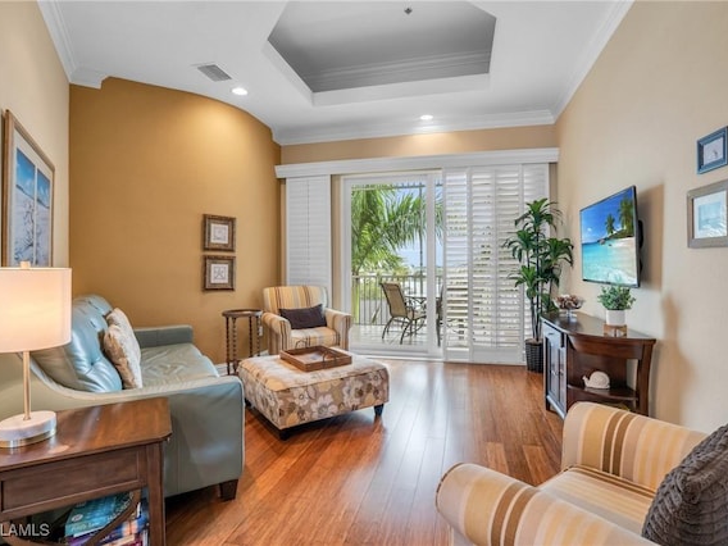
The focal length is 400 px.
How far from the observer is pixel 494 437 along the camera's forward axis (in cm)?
268

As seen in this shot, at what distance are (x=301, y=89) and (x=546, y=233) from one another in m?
3.06

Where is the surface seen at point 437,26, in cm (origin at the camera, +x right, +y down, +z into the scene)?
(66, -219, 350)

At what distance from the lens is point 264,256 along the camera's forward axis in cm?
493

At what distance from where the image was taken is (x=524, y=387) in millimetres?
3725

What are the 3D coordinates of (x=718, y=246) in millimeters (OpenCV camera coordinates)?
(1539, -114, 1687)

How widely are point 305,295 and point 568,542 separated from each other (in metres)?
4.12

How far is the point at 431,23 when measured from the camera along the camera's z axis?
3.47m

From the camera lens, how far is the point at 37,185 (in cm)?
248

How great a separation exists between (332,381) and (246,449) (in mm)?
693

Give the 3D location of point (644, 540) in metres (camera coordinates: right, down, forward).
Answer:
(0.55, 0.53, 0.77)

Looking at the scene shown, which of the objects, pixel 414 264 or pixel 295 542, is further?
pixel 414 264

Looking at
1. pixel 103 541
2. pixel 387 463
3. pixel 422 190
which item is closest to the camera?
pixel 103 541

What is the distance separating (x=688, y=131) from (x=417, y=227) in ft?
10.7

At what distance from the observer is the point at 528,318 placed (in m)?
4.50

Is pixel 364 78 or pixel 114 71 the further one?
pixel 364 78

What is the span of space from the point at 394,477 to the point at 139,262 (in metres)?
3.00

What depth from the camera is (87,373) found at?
76.9 inches

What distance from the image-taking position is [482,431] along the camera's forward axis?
110 inches

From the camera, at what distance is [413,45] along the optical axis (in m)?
3.83

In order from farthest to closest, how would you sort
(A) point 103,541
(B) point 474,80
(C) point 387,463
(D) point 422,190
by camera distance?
(D) point 422,190
(B) point 474,80
(C) point 387,463
(A) point 103,541

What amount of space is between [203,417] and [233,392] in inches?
6.6

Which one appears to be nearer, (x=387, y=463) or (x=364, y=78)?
(x=387, y=463)
